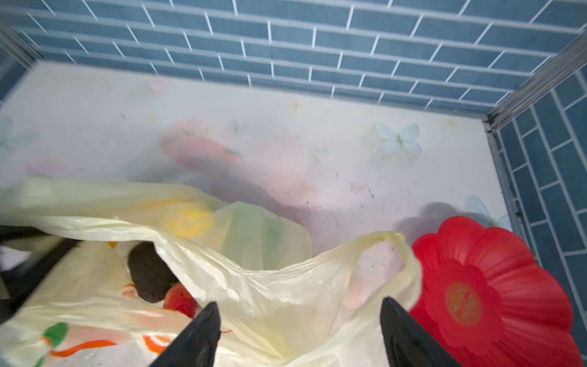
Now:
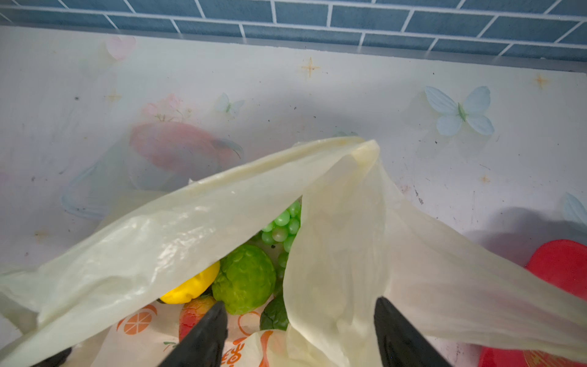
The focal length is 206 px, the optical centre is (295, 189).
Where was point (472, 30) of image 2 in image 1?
[404, 89]
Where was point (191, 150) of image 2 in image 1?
[207, 155]
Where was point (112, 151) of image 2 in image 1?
[147, 153]
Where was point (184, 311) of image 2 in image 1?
hidden
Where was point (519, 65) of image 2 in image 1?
[439, 112]
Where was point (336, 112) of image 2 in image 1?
[313, 135]
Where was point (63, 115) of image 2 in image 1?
[111, 127]
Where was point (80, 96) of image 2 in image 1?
[126, 115]
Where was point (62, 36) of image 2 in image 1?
[116, 75]
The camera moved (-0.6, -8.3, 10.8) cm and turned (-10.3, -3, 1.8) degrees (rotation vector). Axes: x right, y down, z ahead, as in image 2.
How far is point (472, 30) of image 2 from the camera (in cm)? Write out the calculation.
Same point in image 1: (404, 89)
Lens distortion: small, but non-square pixels can throw off triangulation
Depth by eye ≈ 33.5 cm
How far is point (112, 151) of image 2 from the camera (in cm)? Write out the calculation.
Same point in image 1: (147, 153)
Lens distortion: small
Corrected for the turn = (147, 153) rotated by (10.3, 3, -1.8) degrees = (155, 120)
Disparity in x = 155 − 112 = 43 px
Pixels from centre = 155 − 295 = -140 px
Depth = (focal length × move right − pixels from centre × move ahead) ÷ disparity = (206 × (-0.6) − (-140) × 10.8) ÷ 43 = (-123.6 − (-1512)) ÷ 43 = 1388.4 ÷ 43 = 32.3 cm
